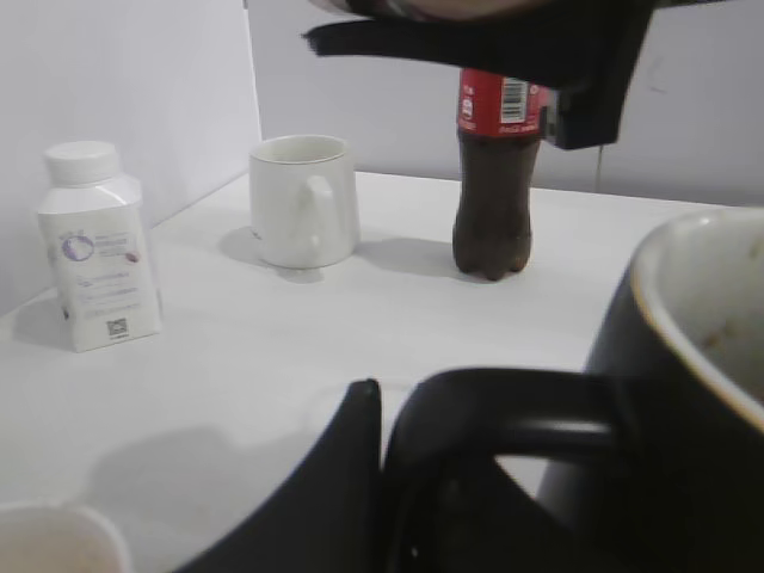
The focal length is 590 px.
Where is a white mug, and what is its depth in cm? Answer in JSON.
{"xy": [305, 201], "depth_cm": 44.7}
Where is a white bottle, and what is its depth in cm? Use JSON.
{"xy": [98, 262], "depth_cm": 35.9}
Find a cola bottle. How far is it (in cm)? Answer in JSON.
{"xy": [494, 180], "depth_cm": 42.8}
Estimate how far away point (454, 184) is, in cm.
66.2
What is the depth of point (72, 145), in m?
0.366
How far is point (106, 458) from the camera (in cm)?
29.7
